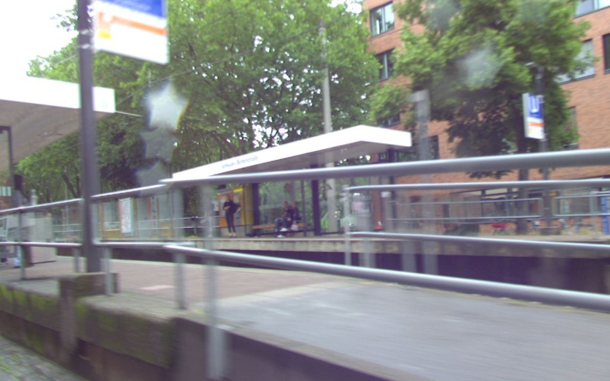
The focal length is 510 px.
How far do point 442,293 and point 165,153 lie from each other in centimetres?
2511

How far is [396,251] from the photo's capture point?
12800 mm

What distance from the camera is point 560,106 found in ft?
57.5

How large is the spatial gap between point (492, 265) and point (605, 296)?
10.5ft

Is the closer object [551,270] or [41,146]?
[551,270]

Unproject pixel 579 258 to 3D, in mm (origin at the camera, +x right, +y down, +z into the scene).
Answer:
(5691, 1372, 9974)

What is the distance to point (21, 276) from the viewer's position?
6.66m

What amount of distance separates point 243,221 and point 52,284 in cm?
1555

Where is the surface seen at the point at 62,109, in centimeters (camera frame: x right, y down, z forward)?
(-420, -136, 947)

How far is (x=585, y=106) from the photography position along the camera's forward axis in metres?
25.5

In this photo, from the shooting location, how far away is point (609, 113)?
969 inches

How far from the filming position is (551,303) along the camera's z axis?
29.5 ft

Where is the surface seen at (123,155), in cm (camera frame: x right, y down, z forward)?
(-1288, -237, 3837)

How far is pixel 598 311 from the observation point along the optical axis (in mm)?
7119

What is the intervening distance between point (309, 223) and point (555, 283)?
937 centimetres

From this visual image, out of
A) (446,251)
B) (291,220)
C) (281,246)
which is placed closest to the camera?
(446,251)

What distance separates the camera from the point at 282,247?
16.3 m

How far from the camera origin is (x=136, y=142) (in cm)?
3264

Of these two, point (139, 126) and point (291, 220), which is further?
point (139, 126)

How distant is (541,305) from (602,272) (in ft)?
9.63

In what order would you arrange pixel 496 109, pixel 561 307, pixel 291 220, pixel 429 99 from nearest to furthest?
pixel 429 99 < pixel 561 307 < pixel 291 220 < pixel 496 109

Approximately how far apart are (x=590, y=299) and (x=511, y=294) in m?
1.50

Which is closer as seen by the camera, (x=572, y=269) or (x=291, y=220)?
(x=572, y=269)
